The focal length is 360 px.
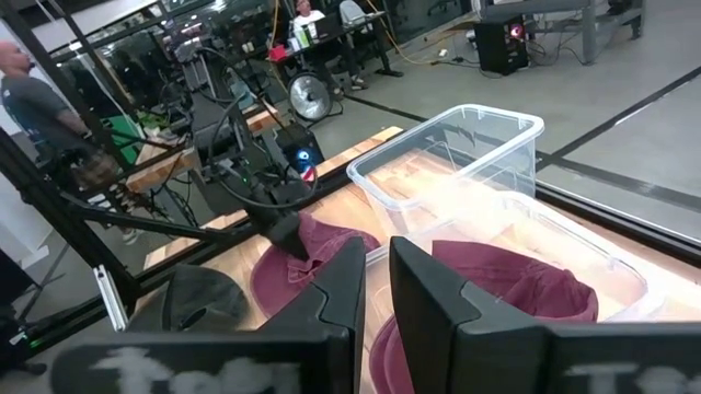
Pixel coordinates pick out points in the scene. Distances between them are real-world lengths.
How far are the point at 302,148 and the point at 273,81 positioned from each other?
1.92 meters

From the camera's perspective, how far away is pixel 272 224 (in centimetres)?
56.9

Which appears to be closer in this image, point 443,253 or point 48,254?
point 443,253

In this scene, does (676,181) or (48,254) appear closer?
(676,181)

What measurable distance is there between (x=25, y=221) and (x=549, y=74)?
5.06m

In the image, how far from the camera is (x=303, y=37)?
12.829 ft

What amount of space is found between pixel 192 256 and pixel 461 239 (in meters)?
0.62

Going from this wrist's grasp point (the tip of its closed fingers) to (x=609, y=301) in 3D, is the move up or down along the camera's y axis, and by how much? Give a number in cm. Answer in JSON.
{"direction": "down", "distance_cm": 6.7}

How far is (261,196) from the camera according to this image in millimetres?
565

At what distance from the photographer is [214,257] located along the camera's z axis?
788 millimetres

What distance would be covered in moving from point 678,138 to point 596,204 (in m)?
1.94

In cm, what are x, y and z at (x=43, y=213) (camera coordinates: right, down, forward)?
(-54.6, 3.2, 62.8)

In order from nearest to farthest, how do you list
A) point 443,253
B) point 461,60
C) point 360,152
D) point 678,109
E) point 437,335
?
point 437,335
point 443,253
point 360,152
point 678,109
point 461,60

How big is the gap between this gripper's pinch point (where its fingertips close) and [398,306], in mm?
18

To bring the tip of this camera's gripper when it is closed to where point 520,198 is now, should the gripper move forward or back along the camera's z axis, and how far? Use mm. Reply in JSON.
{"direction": "forward", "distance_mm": 263}

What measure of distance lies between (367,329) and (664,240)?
1.255ft

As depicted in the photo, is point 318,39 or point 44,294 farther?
point 318,39

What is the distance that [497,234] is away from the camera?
0.41m

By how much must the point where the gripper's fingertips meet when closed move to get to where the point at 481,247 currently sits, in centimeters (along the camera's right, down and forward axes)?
(12.5, 3.5, 25.6)

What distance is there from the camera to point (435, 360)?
7.0 centimetres

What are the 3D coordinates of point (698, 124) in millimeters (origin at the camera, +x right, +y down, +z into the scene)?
(1869, -384, 1890)

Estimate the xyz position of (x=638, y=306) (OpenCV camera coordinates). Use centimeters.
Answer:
(19.6, 7.6, 23.9)

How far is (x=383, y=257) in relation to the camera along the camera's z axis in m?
0.58

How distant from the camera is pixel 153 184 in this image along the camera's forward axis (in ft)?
5.32

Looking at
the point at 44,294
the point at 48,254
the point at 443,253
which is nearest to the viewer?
the point at 443,253

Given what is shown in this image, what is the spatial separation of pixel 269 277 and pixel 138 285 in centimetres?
35.9

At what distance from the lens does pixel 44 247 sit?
11.583ft
